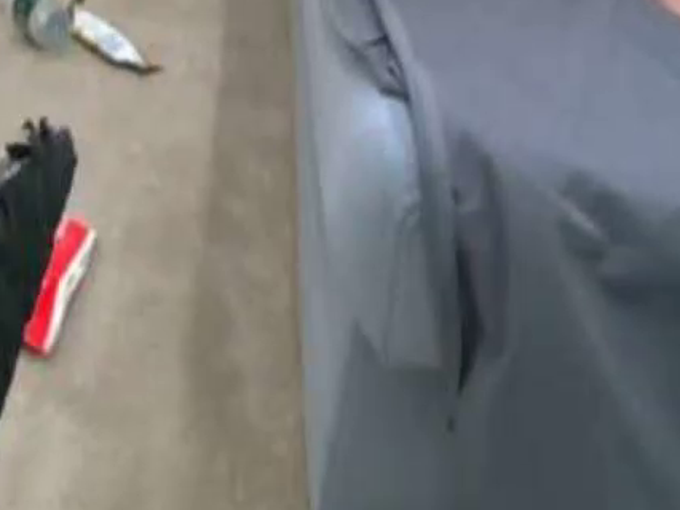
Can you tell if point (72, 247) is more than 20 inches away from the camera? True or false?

true

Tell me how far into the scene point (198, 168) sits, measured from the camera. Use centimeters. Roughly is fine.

The depth is 103 centimeters.

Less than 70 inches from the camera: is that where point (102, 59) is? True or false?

true

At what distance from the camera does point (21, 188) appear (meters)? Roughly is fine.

Close to 0.10 meters.

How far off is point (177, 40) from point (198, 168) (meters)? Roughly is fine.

Close to 0.33 meters.

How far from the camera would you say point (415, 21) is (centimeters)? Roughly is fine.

It's 59 centimeters away.

